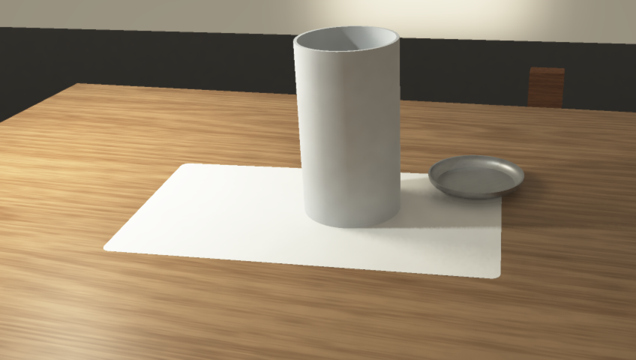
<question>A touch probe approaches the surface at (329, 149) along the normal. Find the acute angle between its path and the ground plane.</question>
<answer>Approx. 0°.</answer>
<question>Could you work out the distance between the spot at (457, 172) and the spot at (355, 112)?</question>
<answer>Approx. 25.6 cm.</answer>
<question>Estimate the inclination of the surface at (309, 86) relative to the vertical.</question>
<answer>Approx. 0°.</answer>
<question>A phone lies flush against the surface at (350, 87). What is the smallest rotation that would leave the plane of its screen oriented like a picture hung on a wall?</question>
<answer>Approx. 0°.</answer>
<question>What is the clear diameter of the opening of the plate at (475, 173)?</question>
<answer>Approx. 12.5 cm.</answer>
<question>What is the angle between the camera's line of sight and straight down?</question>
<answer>Approx. 66°.</answer>
